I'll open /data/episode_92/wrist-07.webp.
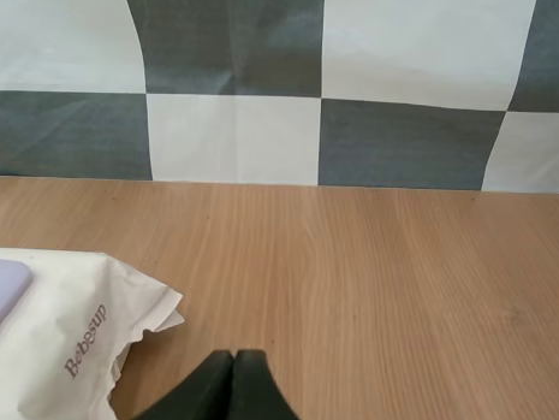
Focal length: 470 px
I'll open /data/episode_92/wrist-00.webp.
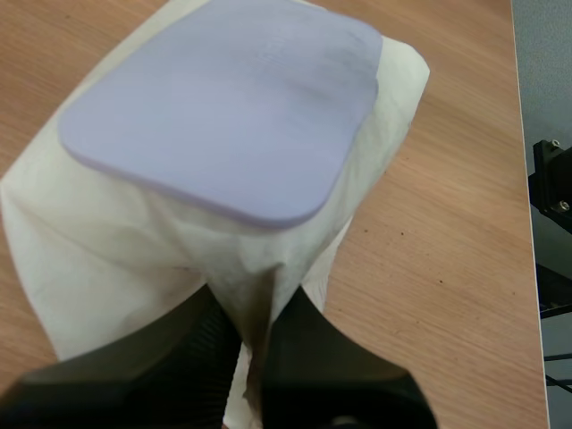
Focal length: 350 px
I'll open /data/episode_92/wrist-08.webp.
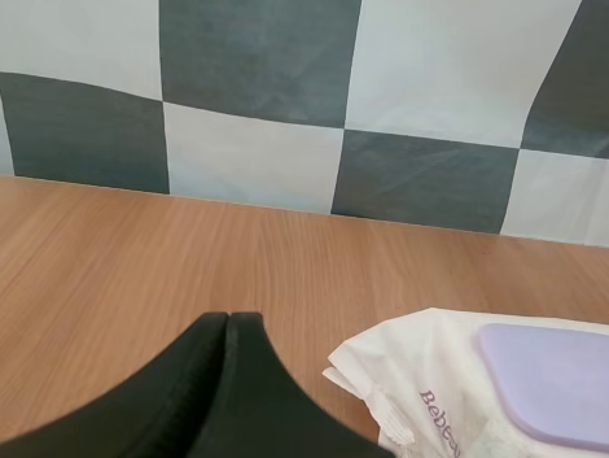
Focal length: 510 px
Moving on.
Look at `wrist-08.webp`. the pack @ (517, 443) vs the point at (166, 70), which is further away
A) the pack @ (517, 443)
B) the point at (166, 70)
B
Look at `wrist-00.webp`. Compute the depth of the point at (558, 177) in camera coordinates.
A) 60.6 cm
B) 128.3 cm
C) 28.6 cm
C
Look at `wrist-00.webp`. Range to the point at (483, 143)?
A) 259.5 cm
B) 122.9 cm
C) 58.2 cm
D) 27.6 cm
D
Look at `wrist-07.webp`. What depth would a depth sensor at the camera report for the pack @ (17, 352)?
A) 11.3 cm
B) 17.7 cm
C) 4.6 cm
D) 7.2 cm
B
